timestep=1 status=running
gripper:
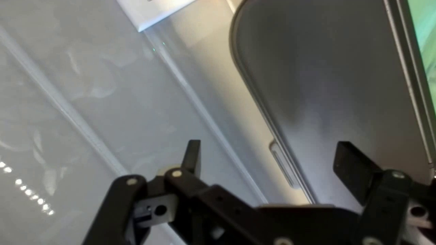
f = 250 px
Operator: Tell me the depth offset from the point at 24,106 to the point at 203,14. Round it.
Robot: 6cm, approximately.
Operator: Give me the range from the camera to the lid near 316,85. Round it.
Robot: Depth: 18cm.
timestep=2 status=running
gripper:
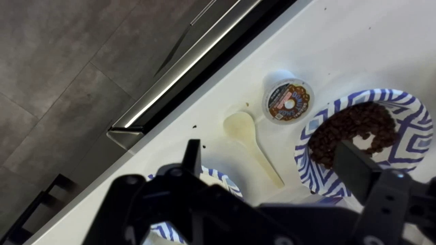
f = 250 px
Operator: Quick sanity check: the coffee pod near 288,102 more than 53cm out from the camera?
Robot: no
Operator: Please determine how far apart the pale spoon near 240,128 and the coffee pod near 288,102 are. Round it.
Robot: Around 8cm, point to point.
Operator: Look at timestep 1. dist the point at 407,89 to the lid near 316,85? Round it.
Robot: The distance is about 8cm.
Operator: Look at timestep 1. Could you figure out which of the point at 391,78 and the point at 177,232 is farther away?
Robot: The point at 391,78 is more distant.
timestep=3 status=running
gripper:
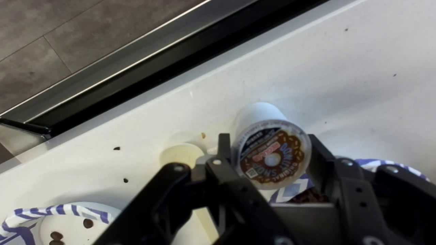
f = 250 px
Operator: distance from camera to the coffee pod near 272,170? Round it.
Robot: It's about 15cm away.
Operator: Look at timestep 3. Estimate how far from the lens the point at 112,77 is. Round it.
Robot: The camera is 23cm from the point at 112,77.
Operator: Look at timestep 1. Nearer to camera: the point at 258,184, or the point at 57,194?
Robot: That's the point at 57,194.
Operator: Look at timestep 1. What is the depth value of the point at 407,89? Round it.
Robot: Around 19cm.
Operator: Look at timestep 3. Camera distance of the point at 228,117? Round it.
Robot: The camera is 19cm from the point at 228,117.
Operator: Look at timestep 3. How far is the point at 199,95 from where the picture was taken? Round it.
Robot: The point at 199,95 sits about 18cm away.
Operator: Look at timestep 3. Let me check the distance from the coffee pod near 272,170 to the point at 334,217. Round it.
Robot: 6cm or so.
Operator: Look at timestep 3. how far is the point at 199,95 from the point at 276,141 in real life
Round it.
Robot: Roughly 7cm.
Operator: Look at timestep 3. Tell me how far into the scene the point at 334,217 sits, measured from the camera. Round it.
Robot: I'd say 9cm.
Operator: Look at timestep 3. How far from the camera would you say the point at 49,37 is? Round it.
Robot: Roughly 101cm.
